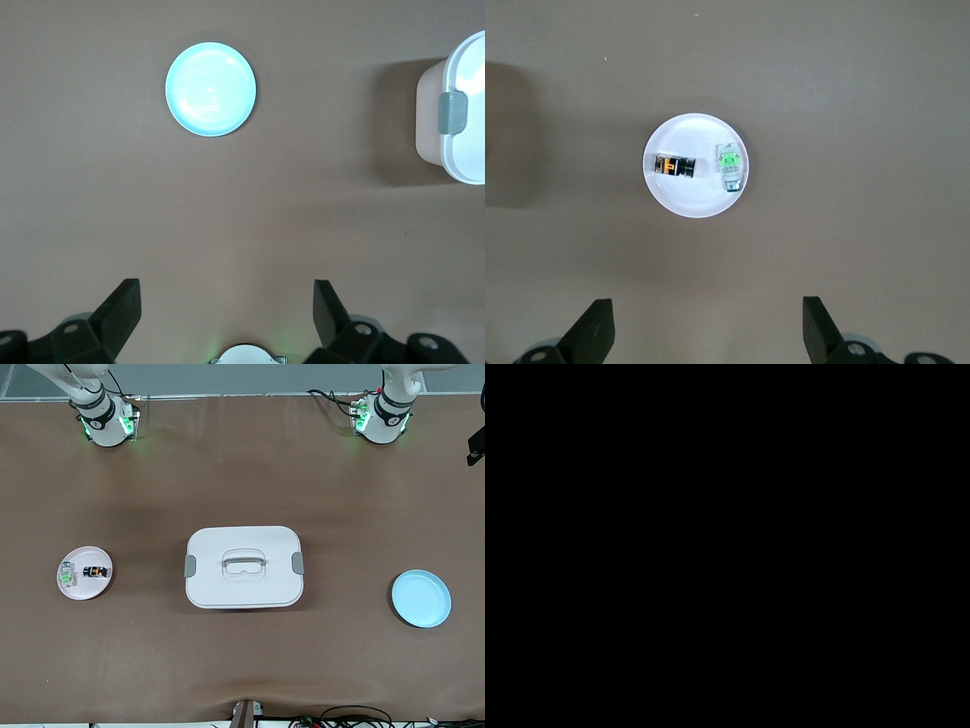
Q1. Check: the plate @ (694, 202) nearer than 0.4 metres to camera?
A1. no

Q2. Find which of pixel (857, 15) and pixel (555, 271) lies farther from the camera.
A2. pixel (555, 271)

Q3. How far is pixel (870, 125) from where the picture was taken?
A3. 0.557 metres

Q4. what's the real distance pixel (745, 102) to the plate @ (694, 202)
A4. 0.199 metres

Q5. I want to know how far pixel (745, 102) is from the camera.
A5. 0.552 metres

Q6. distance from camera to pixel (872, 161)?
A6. 0.571 metres

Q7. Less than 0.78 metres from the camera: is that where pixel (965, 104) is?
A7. yes

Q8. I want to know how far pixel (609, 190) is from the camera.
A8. 0.593 metres

